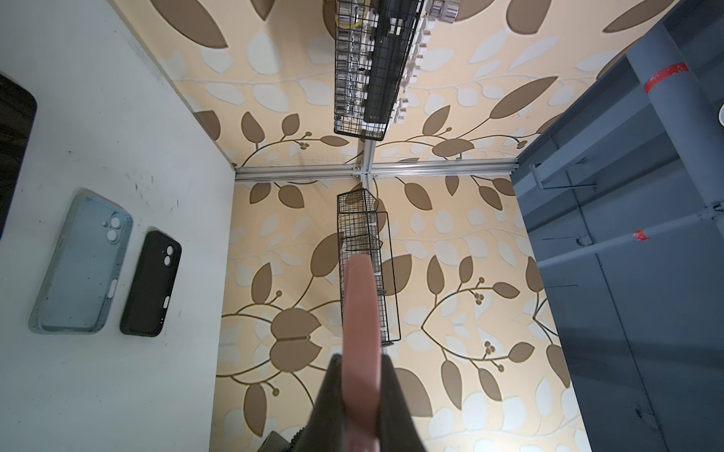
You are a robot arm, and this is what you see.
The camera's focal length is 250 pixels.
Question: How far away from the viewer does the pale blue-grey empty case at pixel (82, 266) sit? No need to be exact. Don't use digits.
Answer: thirty centimetres

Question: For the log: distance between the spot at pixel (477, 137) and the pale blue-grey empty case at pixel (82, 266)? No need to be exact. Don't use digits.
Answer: eighty-eight centimetres

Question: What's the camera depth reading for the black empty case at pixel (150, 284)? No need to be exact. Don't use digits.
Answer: forty centimetres

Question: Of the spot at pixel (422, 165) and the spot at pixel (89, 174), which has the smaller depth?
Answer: the spot at pixel (89, 174)

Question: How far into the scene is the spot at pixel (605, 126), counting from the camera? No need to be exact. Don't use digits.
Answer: one hundred ninety-three centimetres

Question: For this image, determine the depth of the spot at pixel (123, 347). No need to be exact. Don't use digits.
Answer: thirty-five centimetres

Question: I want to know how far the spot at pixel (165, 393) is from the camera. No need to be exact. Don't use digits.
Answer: forty-three centimetres

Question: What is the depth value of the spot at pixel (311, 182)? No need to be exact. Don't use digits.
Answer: eighty-five centimetres

